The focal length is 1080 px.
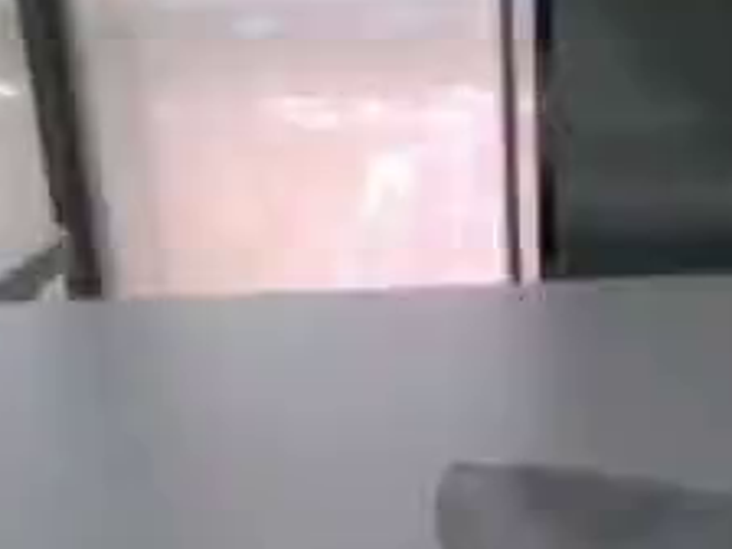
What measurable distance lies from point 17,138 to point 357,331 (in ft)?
4.549

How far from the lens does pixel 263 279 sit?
1.781 meters

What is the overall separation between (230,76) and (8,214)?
43.3 centimetres

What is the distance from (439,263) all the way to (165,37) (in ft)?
1.747

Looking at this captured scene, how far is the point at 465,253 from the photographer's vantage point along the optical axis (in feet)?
5.652

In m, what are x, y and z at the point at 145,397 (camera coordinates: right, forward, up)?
(-0.091, 0.462, -0.052)

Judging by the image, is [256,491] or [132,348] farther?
[132,348]

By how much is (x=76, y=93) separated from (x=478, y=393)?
4.714ft

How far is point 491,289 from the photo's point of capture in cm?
57.7

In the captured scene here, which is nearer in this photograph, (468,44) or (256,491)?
(256,491)

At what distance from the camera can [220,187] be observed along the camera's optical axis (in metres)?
1.754

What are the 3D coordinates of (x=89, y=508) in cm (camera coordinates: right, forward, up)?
(-9.1, 36.6, -7.9)

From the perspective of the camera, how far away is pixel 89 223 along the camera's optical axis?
70.48 inches

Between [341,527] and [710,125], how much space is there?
1.225 meters

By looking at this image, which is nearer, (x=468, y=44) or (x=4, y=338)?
(x=4, y=338)

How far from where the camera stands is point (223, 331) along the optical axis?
542 millimetres

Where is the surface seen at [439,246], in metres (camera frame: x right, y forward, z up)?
(0.121, 1.725, 0.041)

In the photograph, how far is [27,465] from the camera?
404mm

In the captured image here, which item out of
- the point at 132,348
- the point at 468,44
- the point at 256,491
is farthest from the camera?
the point at 468,44

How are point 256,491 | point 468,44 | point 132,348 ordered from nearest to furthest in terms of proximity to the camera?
point 256,491 → point 132,348 → point 468,44

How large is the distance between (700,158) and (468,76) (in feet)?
1.604

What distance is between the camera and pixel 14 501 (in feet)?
1.229

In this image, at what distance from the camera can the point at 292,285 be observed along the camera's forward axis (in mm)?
1779
